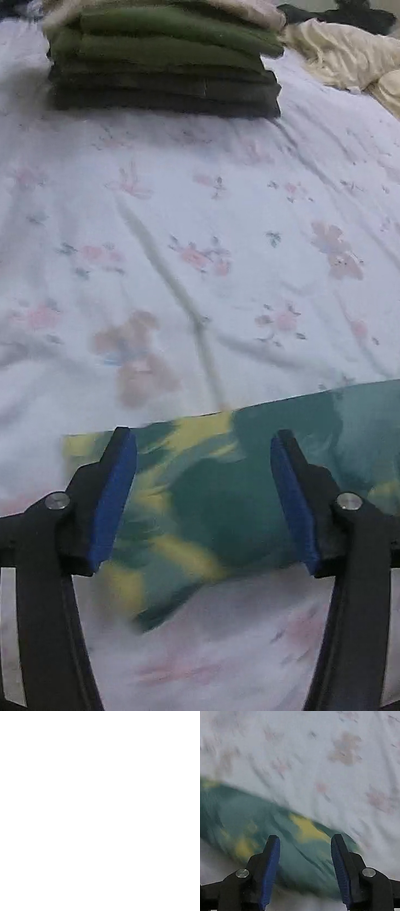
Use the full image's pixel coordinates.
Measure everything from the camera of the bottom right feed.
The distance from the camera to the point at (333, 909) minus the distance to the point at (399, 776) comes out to -4 cm.
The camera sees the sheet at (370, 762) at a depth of 28 cm.
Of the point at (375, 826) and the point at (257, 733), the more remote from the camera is the point at (257, 733).
